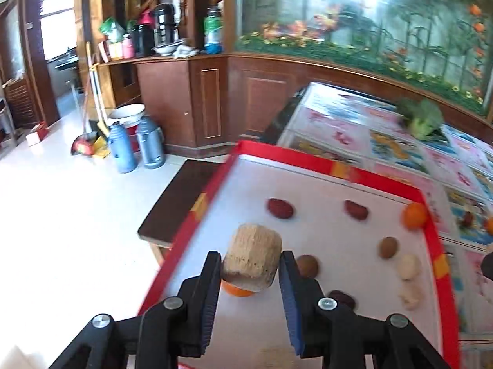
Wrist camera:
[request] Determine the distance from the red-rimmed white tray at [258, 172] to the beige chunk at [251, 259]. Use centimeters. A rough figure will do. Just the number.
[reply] 21
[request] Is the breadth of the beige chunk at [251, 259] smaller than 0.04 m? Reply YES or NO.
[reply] YES
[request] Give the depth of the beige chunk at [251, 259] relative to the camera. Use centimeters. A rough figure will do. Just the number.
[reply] 11
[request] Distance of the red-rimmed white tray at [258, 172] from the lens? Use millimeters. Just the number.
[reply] 303
